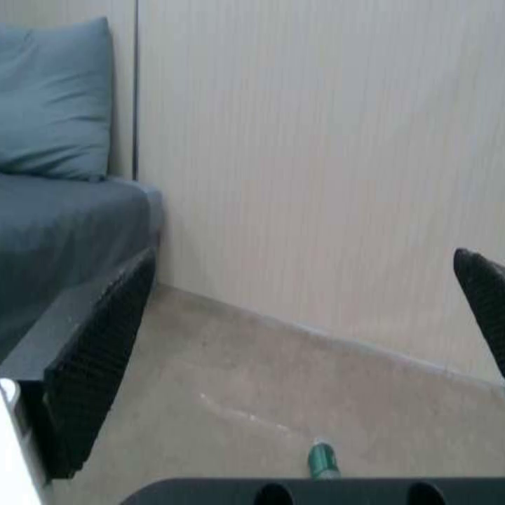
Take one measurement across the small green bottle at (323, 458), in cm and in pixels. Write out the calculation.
Actual size ≈ 4.9 cm
Endpoints: (308, 462), (334, 456)
Size in pixels = √((334 − 308)² + (462 − 456)²) = 27 px
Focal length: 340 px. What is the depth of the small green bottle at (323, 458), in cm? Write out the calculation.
Distance from the camera = focal length × actual size / size in pixels = 340 × 4.9 / 27 = 61.7 cm
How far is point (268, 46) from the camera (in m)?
1.012
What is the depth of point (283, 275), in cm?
116.7
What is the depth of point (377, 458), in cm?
73.0
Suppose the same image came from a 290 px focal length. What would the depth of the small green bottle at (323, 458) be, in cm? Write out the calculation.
Distance from the camera = focal length × actual size / size in pixels = 290 × 4.9 / 27 = 52.6 cm
